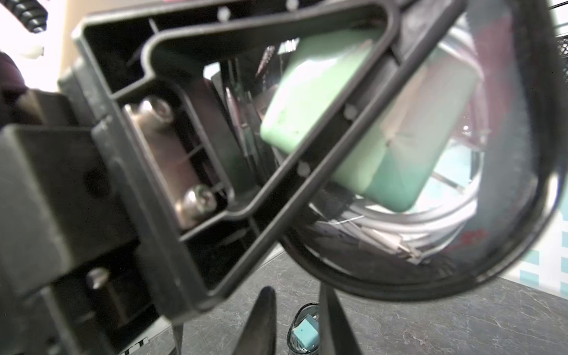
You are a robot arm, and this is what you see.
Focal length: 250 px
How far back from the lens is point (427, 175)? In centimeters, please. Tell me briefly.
In this image, the depth of point (427, 175) is roughly 6.0 centimeters.
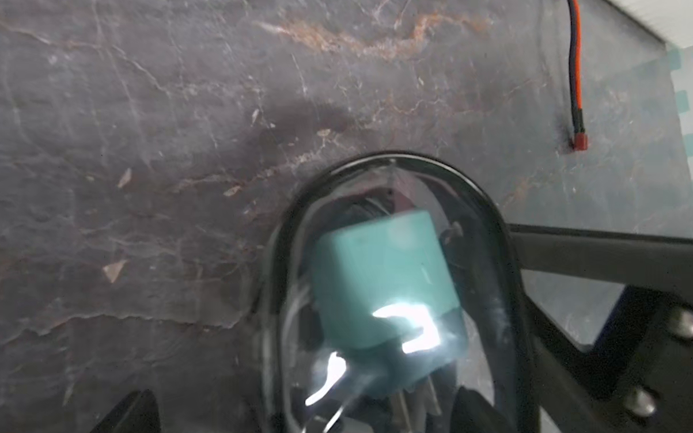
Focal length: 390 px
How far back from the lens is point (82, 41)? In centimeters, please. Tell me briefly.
In this image, the depth of point (82, 41) is roughly 10.0 centimeters.
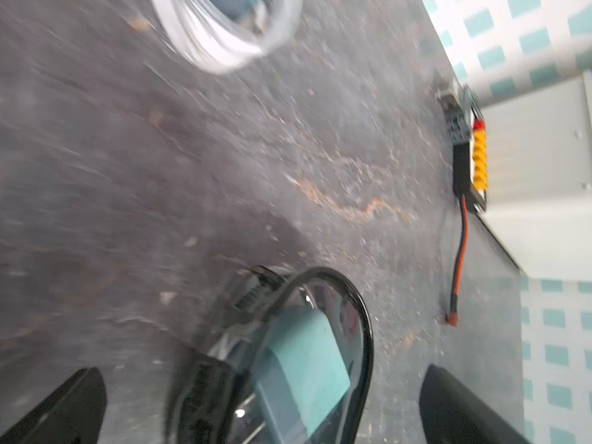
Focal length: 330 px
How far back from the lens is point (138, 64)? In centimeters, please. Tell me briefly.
In this image, the depth of point (138, 64) is roughly 13.3 centimeters.
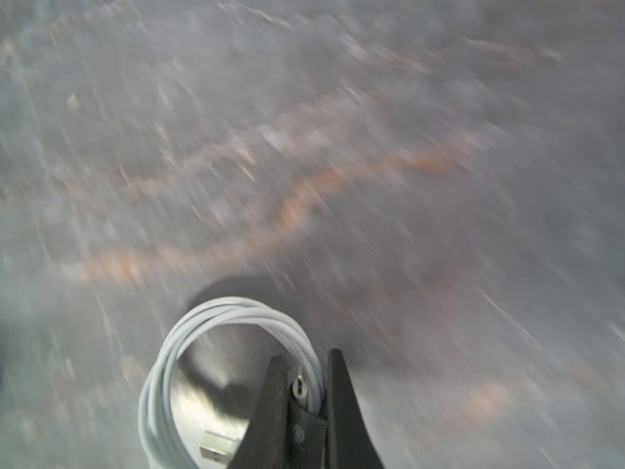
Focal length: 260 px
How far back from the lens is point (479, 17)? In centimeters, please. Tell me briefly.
In this image, the depth of point (479, 17) is roughly 11.4 centimeters.
